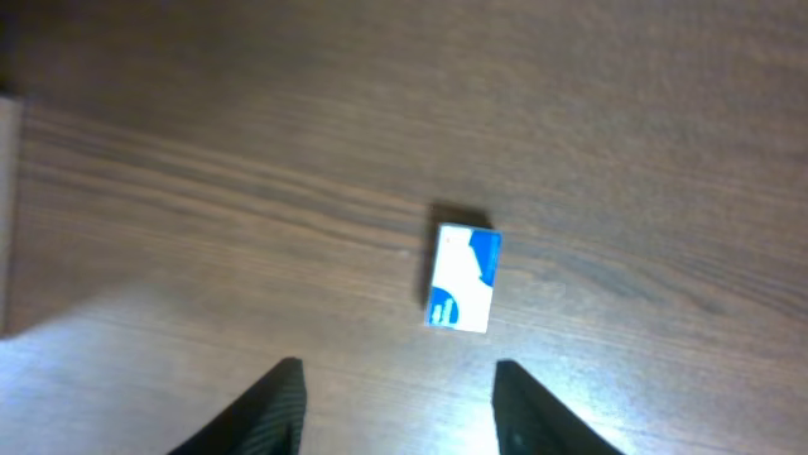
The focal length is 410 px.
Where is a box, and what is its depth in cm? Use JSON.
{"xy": [467, 248], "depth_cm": 20.2}
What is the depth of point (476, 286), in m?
0.20
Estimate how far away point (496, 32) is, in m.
0.21
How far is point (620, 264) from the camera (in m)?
0.22
